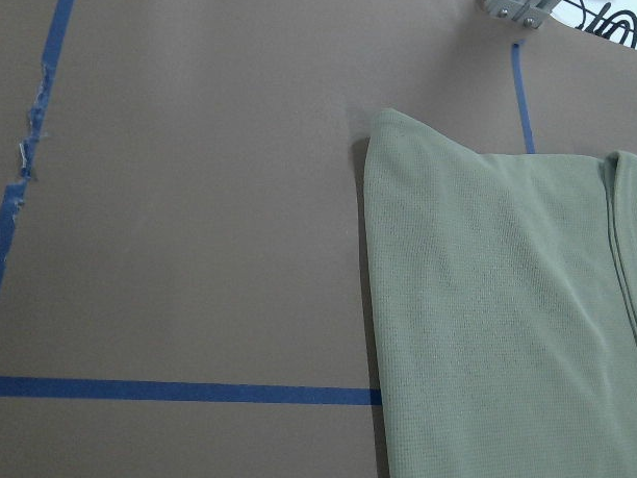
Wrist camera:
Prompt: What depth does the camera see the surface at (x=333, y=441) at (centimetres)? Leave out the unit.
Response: 29.5

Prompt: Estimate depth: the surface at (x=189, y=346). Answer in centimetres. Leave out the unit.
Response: 28.6

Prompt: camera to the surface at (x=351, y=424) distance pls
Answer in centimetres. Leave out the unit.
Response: 30.2

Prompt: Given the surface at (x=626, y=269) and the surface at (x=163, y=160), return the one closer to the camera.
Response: surface at (x=163, y=160)

